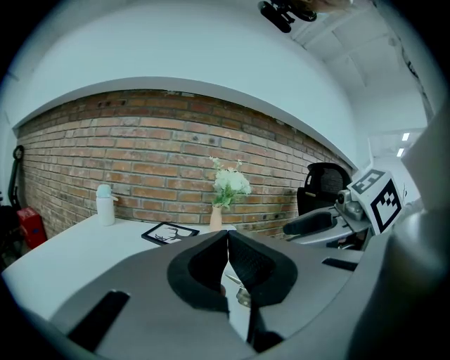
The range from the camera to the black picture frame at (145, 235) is 0.33 m.
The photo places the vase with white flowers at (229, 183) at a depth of 0.37 m.
